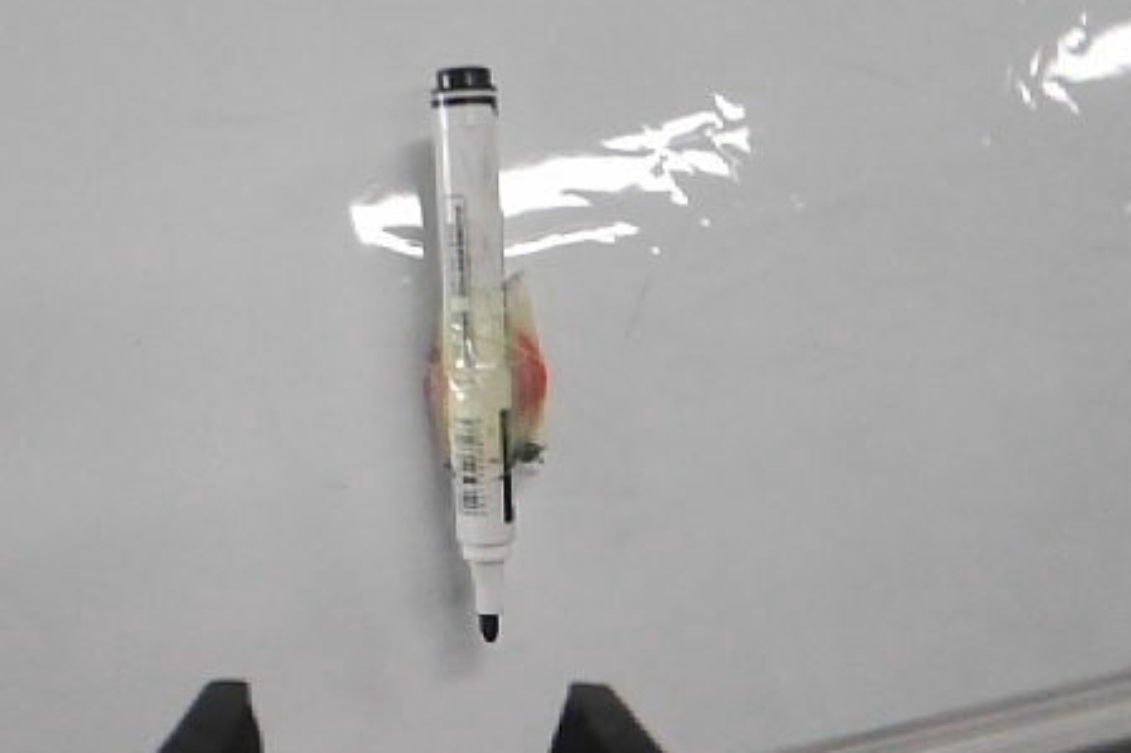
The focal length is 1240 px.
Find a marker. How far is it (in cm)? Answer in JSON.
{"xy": [479, 404], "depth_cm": 29.7}
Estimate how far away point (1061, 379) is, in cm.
33.4
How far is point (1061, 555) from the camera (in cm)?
34.0
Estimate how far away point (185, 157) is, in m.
0.305
